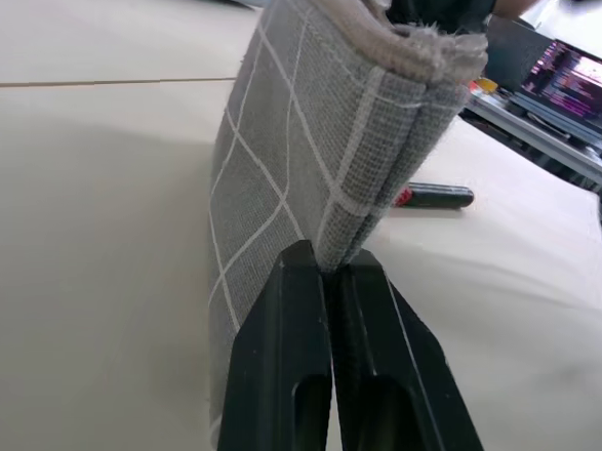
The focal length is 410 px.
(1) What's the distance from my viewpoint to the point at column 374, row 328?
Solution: Roughly 0.064 metres.
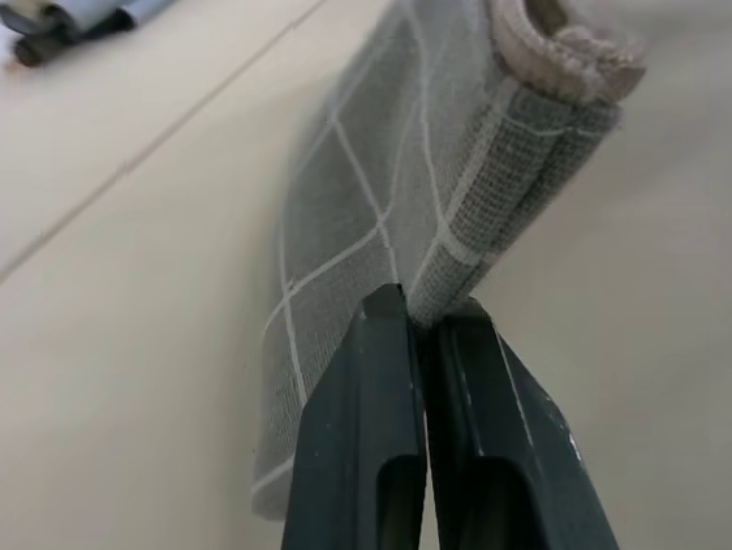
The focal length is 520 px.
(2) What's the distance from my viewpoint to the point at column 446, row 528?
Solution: Roughly 0.066 metres.
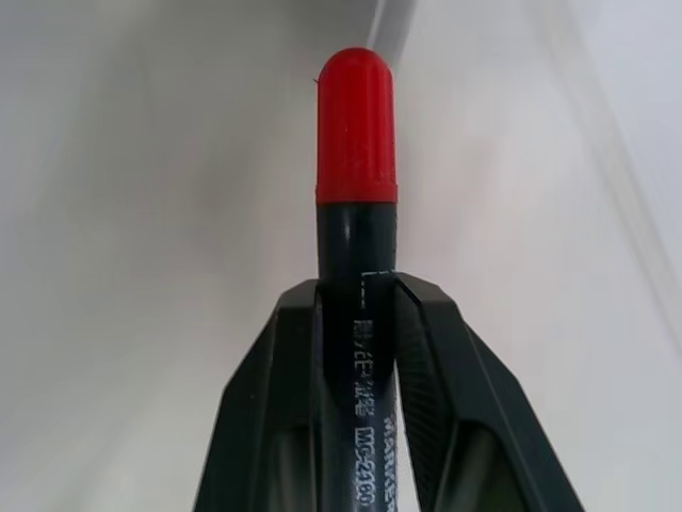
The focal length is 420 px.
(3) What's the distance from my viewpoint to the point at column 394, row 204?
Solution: Roughly 0.091 metres.
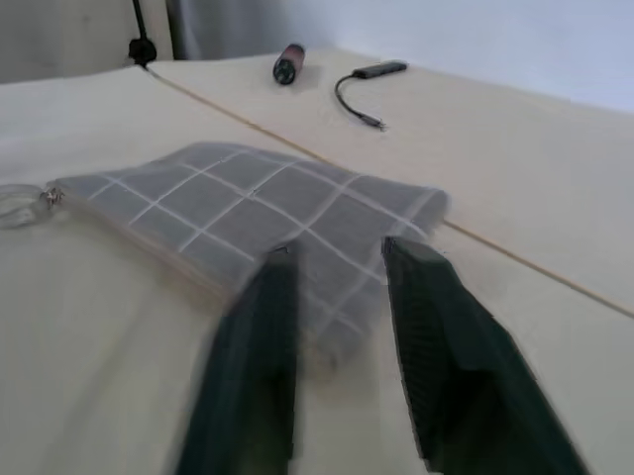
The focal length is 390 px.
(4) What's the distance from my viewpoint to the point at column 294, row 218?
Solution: Roughly 0.189 metres.
